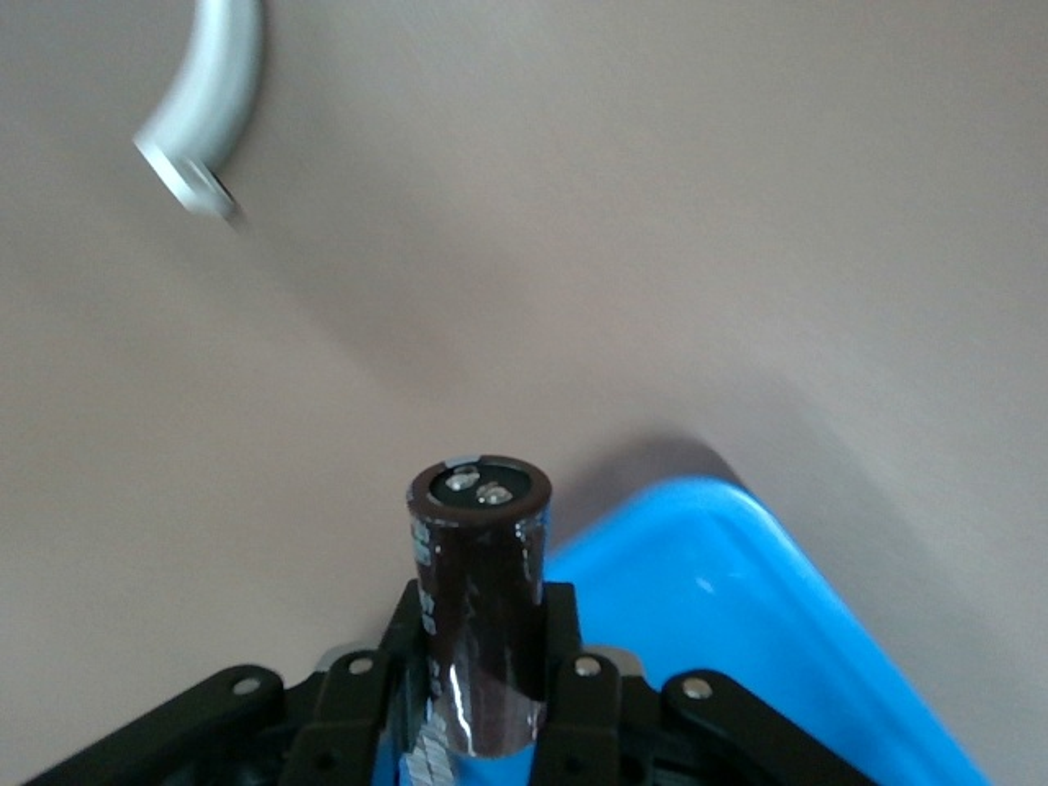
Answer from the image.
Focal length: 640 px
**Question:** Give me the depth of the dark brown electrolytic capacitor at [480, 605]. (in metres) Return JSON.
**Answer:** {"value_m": 0.125}

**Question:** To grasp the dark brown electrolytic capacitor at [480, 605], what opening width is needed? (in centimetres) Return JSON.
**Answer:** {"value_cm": 2.6}

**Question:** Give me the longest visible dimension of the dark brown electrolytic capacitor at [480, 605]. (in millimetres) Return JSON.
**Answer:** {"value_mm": 64}

